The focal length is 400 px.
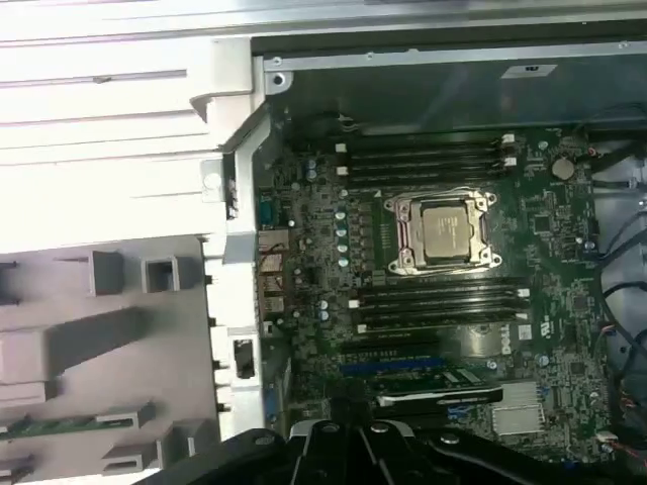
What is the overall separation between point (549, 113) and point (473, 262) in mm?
141

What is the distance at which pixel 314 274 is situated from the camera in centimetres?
35.7

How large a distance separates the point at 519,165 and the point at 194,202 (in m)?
0.302

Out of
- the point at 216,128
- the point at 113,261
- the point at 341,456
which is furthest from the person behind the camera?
the point at 113,261

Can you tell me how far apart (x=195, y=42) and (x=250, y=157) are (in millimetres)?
228

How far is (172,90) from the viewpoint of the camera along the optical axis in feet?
1.238

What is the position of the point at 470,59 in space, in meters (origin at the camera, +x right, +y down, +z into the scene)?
(0.081, -0.104, 0.217)

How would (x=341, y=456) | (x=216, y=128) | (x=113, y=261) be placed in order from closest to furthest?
(x=341, y=456)
(x=216, y=128)
(x=113, y=261)

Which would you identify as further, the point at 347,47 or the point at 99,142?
the point at 99,142

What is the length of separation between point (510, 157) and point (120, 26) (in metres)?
0.382

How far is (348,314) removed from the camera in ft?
1.164

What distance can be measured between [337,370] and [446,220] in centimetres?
16.3

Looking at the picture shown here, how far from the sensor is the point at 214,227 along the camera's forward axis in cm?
37.3

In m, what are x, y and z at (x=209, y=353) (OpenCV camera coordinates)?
(-0.102, 0.096, 0.366)

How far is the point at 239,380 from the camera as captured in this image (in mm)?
204

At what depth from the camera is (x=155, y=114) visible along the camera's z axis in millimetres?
377

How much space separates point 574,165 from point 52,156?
487 mm

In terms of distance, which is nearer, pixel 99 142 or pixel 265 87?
pixel 265 87

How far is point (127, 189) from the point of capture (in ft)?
1.225

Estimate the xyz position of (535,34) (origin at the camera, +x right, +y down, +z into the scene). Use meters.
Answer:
(0.117, -0.117, 0.217)

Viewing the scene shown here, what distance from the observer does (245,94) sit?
0.211 meters

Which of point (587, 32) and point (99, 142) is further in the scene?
point (99, 142)

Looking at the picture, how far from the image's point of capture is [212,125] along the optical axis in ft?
0.694
